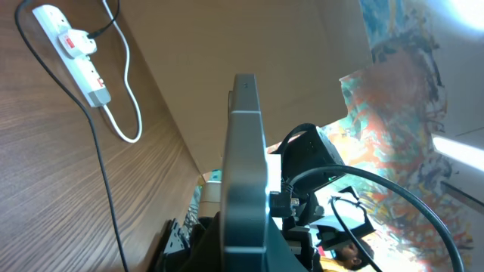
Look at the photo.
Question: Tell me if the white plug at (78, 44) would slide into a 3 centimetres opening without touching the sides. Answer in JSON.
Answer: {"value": false}

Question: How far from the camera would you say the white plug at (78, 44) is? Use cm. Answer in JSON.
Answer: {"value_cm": 46.0}

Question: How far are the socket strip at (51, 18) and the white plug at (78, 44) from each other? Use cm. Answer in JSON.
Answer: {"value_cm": 6.7}

